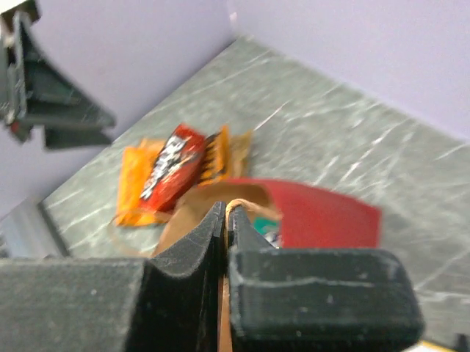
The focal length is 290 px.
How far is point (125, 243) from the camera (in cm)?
59.8
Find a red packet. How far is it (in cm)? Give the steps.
Location: (177, 165)
Edge pixels: (153, 210), (198, 132)
Size in pixels = √((198 - 153)² + (210 - 132)²) = 90 px
Actual size ≈ 16.6 cm
Depth = focal length × actual size / size in pixels = 290 × 16.6 / 90 = 53.5 cm
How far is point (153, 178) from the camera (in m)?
0.509
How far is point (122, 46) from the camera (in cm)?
66.1
